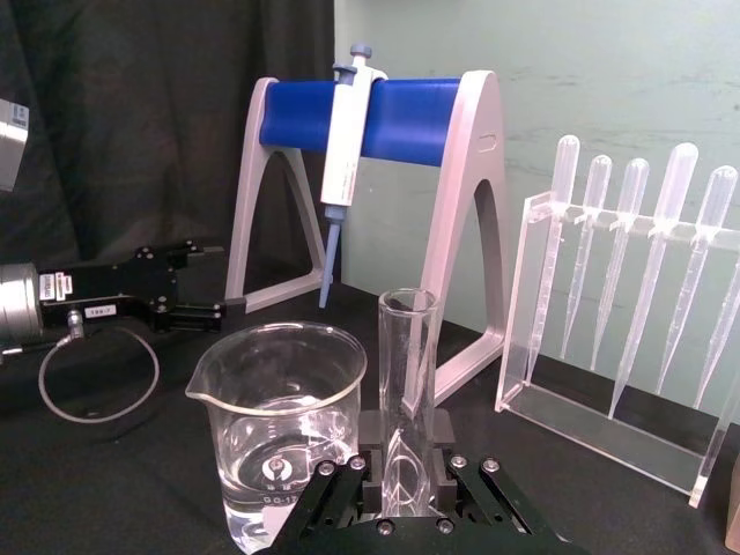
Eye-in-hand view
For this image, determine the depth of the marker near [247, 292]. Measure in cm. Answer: Not found.
Is a tube in the frame? (Y/N) Answer: Y.
